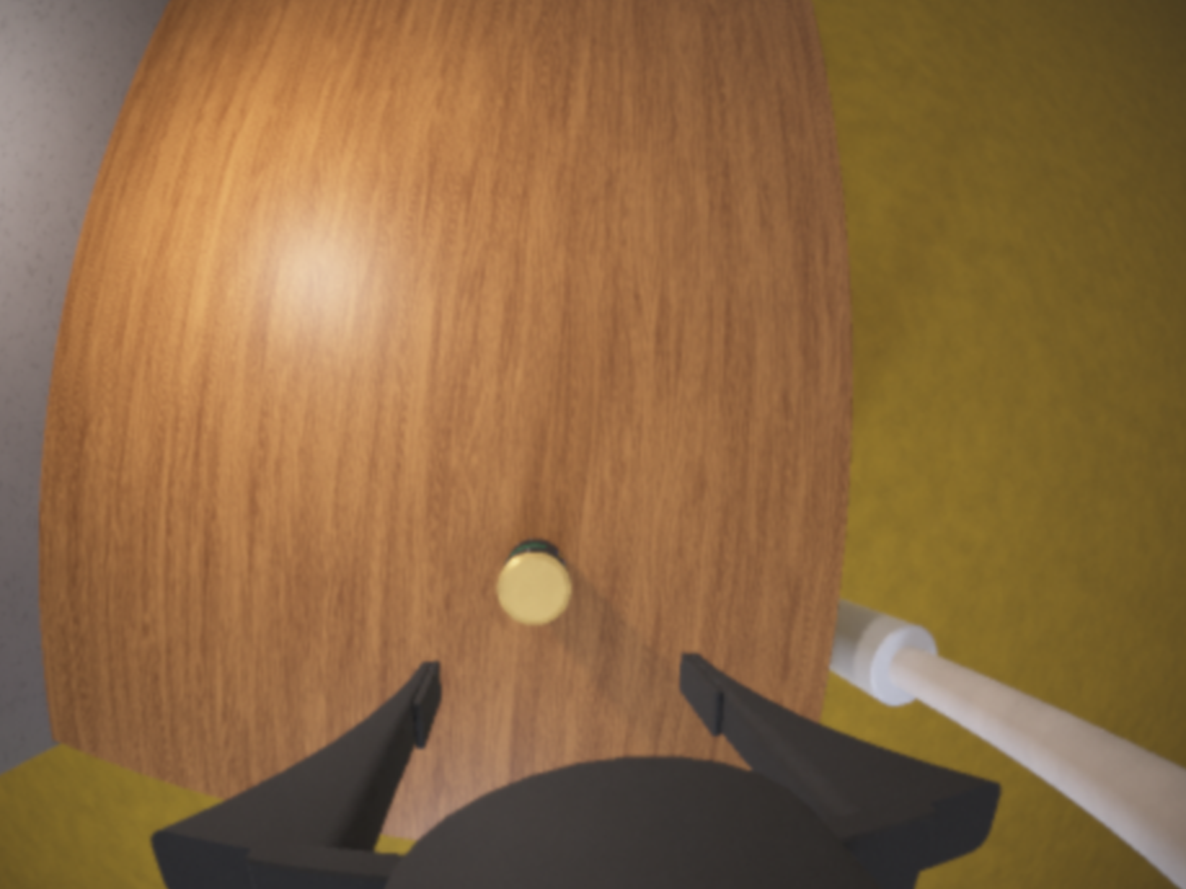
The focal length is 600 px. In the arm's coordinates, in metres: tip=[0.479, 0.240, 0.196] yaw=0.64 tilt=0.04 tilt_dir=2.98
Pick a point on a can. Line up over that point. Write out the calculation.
Can: pixel (533, 582)
Going straight down, the gripper lands at: (548, 562)
Offset right in the image ~ -0.011 m
Offset up in the image ~ -0.014 m
Image right, in the arm's axes = (cos(yaw), sin(yaw)) = (cos(0.64), sin(0.64)) = (0.802, 0.597)
Image up, in the arm's axes = (-sin(yaw), cos(yaw)) = (-0.597, 0.802)
Move = offset right * image right + offset up * image up = -0.011 * (0.802, 0.597) + (-0.014) * (-0.597, 0.802) = (0.000, -0.018) m
Target = tip + move = (0.479, 0.240) + (0.000, -0.018) = (0.479, 0.222) m
Length of the move = sqrt(0.000**2 + (-0.018)**2) = 0.018 m
Lined up to begin with (within 0.02 m)? 0.018 < 0.02, so yes
